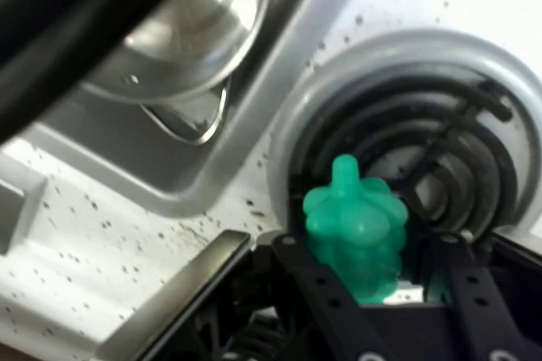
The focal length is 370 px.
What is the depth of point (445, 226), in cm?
18.1
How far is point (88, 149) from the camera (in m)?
0.195
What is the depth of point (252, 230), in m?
0.209
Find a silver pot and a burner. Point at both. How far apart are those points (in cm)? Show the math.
Silver pot: pixel (174, 60), depth ≈ 16.7 cm
Burner: pixel (419, 143), depth ≈ 16.6 cm
Gap across the image ≈ 11.7 cm
Depth gap = 16.7 − 16.6 = 0.1 cm
Total distance = √(gap across the image² + depth gap²) = √(11.7² + 0.1²) = 11.7 cm
